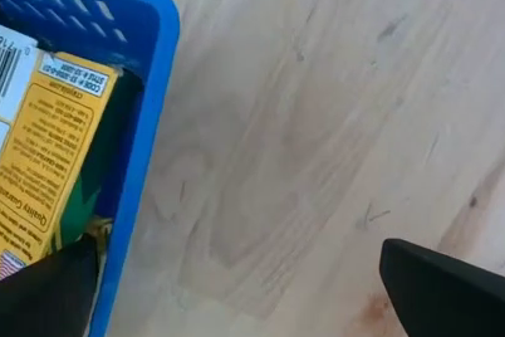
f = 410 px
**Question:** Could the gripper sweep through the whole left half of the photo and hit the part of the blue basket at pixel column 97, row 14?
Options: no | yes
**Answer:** yes

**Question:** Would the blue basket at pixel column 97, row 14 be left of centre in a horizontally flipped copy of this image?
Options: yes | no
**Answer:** no

